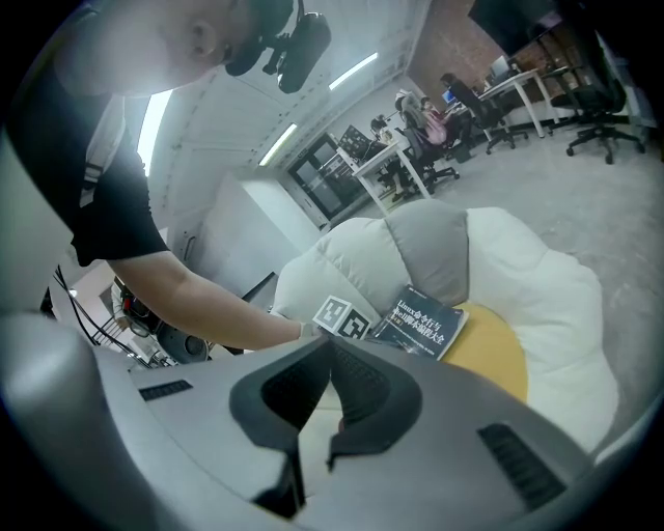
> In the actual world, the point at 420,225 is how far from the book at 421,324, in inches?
10.3 in
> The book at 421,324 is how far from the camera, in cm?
33.1 cm
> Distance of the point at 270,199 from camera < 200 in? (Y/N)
Y
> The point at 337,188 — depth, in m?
4.813 m
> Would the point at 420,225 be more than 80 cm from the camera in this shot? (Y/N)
N
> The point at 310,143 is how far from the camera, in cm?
411.1 cm
